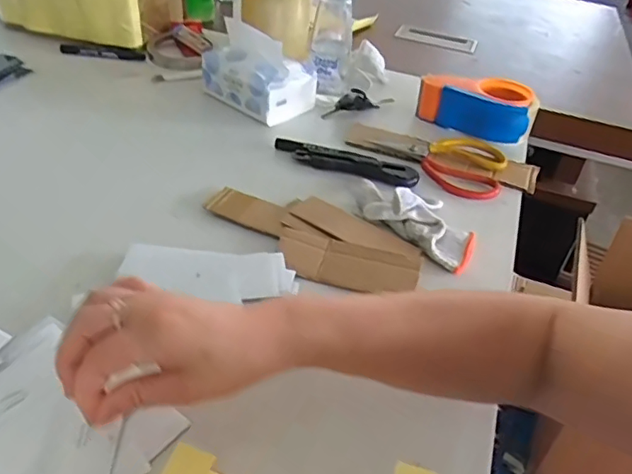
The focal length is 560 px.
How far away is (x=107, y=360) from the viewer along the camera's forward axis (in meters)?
0.311

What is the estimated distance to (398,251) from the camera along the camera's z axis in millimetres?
548

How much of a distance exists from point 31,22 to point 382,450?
2.767ft

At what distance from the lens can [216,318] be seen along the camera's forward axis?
0.328 meters

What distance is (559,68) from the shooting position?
1041 mm

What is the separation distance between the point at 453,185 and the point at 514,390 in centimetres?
33.8

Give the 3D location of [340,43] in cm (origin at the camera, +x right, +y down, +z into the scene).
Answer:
(3.5, -27.4, 78.7)

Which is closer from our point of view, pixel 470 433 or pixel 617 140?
pixel 470 433

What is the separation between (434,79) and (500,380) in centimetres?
50.8

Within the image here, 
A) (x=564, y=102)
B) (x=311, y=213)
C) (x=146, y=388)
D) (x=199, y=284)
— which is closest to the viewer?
(x=146, y=388)

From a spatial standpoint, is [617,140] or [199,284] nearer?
[199,284]

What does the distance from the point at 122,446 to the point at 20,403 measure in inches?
3.18

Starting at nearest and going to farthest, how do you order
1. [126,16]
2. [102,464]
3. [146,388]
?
[146,388] → [102,464] → [126,16]

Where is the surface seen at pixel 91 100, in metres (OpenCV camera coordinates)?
(-0.319, -0.194, 0.790)

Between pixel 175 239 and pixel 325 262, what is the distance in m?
0.157

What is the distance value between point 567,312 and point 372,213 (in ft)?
0.838

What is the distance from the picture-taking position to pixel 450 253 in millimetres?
570

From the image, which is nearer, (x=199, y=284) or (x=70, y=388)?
(x=70, y=388)

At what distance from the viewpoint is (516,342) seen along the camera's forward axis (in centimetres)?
37.1

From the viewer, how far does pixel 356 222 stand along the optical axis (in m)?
0.588

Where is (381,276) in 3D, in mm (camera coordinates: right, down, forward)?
(61, 37, 525)

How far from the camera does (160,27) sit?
0.914 metres

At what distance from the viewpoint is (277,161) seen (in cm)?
69.6
